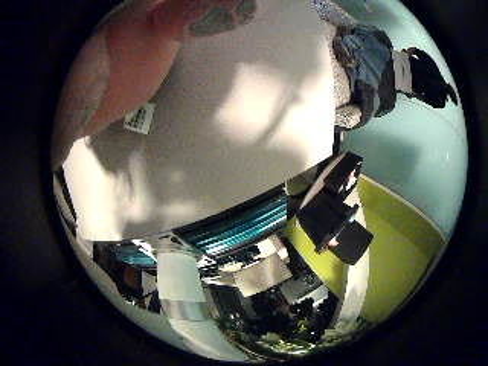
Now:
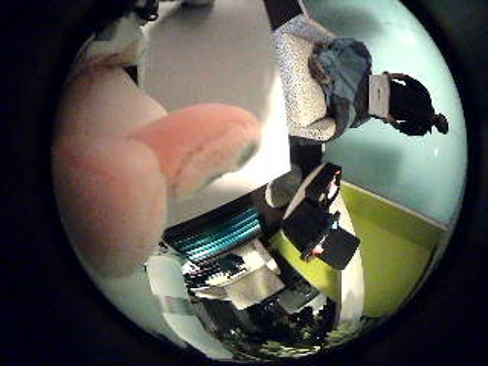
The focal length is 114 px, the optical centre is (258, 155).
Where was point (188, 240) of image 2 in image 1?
[204, 234]
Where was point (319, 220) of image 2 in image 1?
[337, 211]
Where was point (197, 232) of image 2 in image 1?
[216, 226]
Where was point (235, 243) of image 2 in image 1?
[255, 237]
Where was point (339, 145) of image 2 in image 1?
[358, 135]
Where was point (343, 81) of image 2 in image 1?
[368, 67]
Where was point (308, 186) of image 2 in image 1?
[328, 176]
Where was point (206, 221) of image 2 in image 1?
[227, 214]
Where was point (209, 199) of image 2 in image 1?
[237, 190]
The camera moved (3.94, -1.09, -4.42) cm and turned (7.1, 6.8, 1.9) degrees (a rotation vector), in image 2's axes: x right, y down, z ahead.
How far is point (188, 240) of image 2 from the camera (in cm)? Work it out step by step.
In image 1: (204, 234)
Lens distortion: too large to triangulate
Depth by eye ≈ 19.9 cm
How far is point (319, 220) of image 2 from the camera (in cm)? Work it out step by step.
In image 1: (337, 211)
Lens distortion: too large to triangulate
Depth by eye ≈ 64.1 cm
